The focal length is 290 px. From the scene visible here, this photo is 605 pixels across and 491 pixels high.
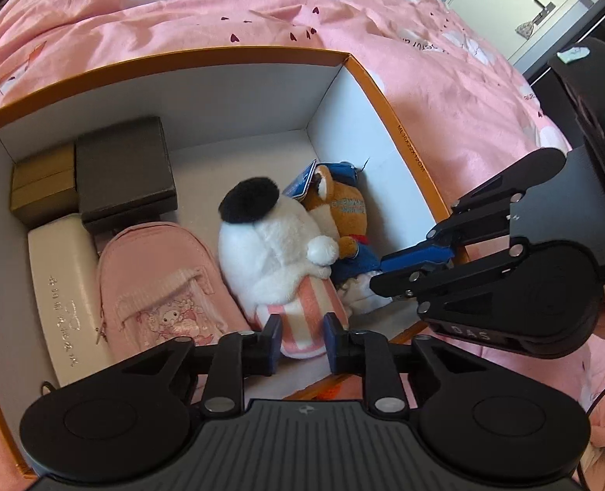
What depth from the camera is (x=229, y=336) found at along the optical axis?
3.84 inches

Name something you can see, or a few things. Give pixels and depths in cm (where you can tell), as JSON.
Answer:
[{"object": "pink pouch", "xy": [157, 279], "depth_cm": 15.8}, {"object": "orange-rimmed white box", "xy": [405, 146], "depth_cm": 19.9}, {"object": "dark grey box", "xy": [122, 174], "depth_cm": 16.9}, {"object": "cream case", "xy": [59, 286], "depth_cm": 15.2}, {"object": "gold box", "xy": [42, 183]}, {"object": "cabinet", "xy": [545, 26]}]

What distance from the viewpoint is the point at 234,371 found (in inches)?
2.94

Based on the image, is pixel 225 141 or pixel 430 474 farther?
pixel 225 141

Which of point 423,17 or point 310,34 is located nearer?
point 310,34

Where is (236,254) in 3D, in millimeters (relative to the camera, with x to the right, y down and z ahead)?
(-38, 5, 166)

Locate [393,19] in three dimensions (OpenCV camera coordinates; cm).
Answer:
(20.8, -52.4, 49.4)

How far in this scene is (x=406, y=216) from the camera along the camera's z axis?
0.220m

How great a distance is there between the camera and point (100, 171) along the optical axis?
6.42 inches

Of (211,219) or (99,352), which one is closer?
(99,352)

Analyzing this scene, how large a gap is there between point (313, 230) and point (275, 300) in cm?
5.0

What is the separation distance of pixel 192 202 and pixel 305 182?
103mm

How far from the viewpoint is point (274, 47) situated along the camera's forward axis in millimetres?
180

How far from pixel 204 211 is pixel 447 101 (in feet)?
0.993

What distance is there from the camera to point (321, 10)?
338 millimetres

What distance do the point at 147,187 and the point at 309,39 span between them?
300 millimetres

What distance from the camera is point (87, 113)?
0.491 ft

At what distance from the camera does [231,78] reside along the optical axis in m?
0.193
